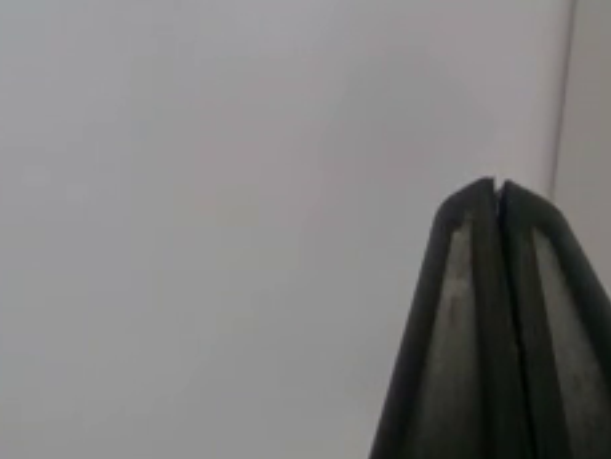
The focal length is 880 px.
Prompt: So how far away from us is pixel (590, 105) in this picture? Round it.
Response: roughly 53 centimeters

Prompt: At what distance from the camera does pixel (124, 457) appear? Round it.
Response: roughly 85 centimeters

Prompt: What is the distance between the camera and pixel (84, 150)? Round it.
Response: roughly 63 centimeters

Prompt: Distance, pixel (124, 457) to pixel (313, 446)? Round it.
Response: roughly 18 centimeters

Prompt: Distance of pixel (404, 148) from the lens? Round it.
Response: roughly 64 centimeters

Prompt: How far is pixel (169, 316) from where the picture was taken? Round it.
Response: roughly 74 centimeters

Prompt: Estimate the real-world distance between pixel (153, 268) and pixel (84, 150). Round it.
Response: roughly 12 centimeters

